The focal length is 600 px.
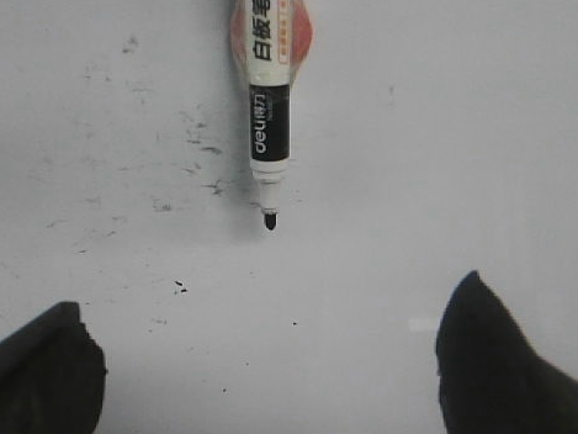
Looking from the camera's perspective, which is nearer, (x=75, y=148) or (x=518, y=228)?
(x=75, y=148)

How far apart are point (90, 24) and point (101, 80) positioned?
0.021 m

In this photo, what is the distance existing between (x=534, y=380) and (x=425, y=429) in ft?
0.805

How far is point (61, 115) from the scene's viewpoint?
23.8cm

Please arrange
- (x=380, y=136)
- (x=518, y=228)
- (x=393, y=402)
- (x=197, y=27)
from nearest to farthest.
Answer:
(x=197, y=27) < (x=380, y=136) < (x=518, y=228) < (x=393, y=402)

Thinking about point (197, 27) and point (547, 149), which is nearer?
point (197, 27)

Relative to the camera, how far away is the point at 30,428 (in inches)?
3.38

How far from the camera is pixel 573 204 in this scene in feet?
0.869

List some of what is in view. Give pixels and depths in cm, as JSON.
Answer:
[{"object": "uncapped black-tipped marker", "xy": [271, 101], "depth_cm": 21.2}, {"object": "board", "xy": [491, 127], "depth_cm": 24.9}]

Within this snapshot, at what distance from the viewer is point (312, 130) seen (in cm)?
24.6

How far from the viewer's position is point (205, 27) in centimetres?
22.8

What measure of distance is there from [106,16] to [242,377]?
174mm

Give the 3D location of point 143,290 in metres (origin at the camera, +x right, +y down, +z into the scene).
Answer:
(-0.066, 0.033, 0.272)

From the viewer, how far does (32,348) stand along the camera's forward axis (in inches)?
3.51

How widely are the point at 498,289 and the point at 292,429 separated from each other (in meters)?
0.123

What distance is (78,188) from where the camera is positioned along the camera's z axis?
25.1 cm

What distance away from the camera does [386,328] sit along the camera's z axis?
28.6cm

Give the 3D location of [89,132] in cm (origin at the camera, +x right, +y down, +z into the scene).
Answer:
(-8.0, -3.4, 24.1)
